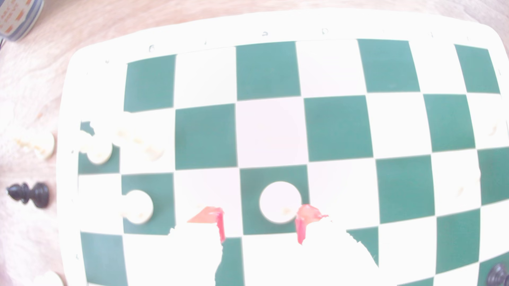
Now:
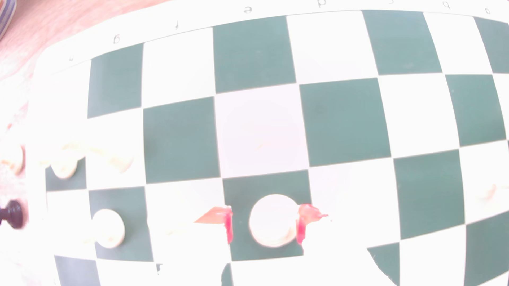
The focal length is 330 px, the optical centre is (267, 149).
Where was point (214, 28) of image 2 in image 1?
[236, 47]
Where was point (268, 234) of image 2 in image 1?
[275, 212]
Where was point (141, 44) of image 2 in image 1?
[174, 56]
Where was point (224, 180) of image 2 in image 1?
[241, 170]
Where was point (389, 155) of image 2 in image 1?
[372, 156]
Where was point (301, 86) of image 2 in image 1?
[305, 99]
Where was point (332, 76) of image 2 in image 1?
[329, 92]
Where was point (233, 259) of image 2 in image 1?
[244, 233]
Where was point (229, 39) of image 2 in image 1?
[249, 57]
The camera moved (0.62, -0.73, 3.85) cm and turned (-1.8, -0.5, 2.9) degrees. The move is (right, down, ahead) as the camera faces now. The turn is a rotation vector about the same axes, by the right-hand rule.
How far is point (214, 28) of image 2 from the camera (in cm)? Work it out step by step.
Match in image 1: (236, 47)
Lens distortion: too large to triangulate
Depth by eye ≈ 15.1 cm
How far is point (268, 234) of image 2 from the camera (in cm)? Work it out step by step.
Match in image 1: (275, 212)
Lens distortion: small
Corrected for the turn = (275, 212) rotated by (1.8, 0.5, -2.9) degrees = (281, 201)
Disparity in y = 201 − 234 = -33 px
Pixels from centre = 201 − 149 = 52 px
Depth = (focal length × move down − pixels from centre × move ahead) ÷ disparity = (330 × (-0.73) − 52 × 3.85) ÷ (-33) = (-240.9 − 200.2) ÷ (-33) = -441.1 ÷ (-33) = 13.4 cm
